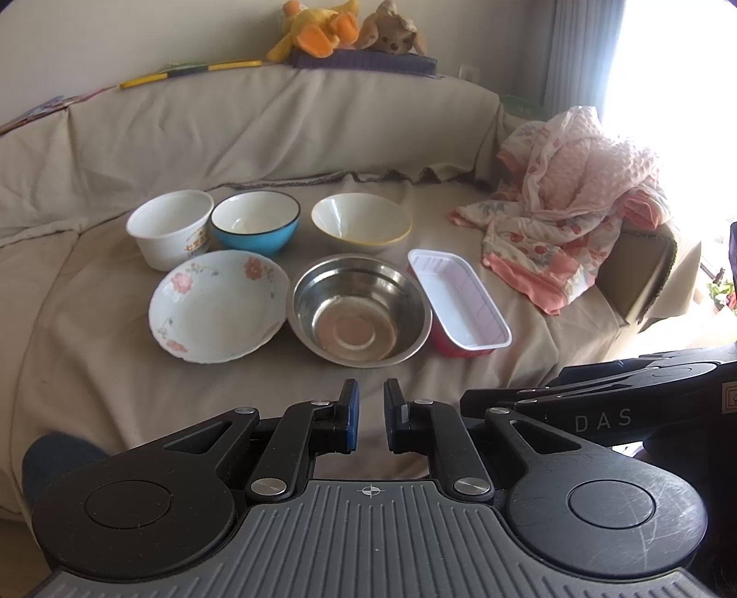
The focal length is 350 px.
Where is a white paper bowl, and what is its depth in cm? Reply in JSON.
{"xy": [364, 223], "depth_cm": 56.5}
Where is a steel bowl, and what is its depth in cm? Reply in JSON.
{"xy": [357, 312], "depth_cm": 46.2}
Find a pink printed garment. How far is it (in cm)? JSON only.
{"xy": [551, 225], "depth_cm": 59.6}
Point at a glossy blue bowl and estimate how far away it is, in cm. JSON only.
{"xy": [257, 221], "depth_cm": 53.3}
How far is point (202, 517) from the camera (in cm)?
4.8
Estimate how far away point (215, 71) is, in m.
0.553
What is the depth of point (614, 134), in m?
0.582
